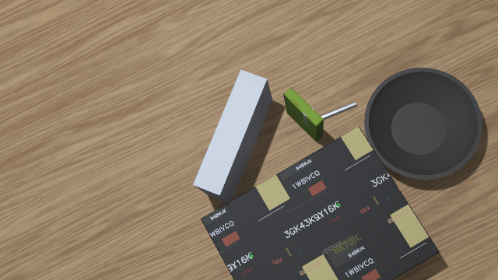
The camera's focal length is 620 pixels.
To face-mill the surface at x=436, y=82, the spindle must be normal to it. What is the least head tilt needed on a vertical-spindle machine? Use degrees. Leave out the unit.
49
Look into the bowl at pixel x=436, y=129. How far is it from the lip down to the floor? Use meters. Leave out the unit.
0.024
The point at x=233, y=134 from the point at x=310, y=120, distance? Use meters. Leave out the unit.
0.069
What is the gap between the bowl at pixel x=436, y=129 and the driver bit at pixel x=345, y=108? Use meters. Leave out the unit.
0.025
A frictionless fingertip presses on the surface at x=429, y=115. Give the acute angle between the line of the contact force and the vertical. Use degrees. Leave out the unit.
0
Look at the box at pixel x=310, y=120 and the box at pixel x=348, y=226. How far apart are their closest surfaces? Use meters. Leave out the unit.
0.015
